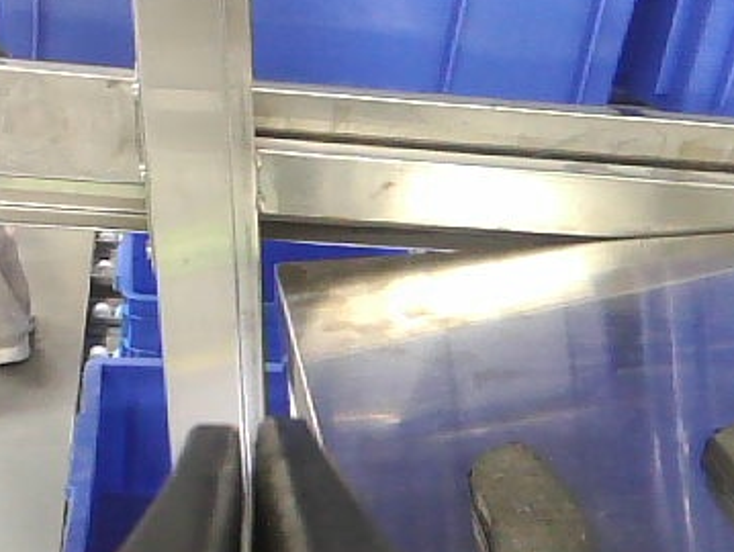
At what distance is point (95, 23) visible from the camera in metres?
0.658

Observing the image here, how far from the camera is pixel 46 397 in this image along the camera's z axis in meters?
1.978

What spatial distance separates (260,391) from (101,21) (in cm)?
27.0

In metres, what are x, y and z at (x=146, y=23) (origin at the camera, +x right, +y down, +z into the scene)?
(-0.120, -0.137, 0.534)

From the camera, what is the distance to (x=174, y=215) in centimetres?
58.7

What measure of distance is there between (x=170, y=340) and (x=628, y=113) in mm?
330

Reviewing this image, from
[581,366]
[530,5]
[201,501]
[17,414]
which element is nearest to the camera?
[201,501]

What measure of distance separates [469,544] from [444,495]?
31 mm

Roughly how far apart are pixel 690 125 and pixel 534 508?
364 mm

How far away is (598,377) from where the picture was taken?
49.9cm

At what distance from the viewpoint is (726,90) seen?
2.317ft

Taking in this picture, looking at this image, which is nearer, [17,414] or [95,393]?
[95,393]

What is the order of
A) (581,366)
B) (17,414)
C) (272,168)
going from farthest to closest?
(17,414) → (272,168) → (581,366)

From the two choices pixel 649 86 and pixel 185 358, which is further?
pixel 649 86

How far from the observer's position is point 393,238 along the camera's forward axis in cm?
62.9

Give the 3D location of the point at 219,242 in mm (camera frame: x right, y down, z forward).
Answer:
(-89, -20, 601)

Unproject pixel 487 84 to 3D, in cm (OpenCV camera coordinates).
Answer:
(8.3, -13.3, 71.1)

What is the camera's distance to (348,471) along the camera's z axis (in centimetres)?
43.3

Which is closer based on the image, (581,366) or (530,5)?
(581,366)

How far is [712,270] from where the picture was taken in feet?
1.969

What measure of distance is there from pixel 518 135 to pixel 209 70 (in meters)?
0.210

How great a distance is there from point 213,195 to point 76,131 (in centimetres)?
9.4

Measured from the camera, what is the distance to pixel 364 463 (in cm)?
43.7
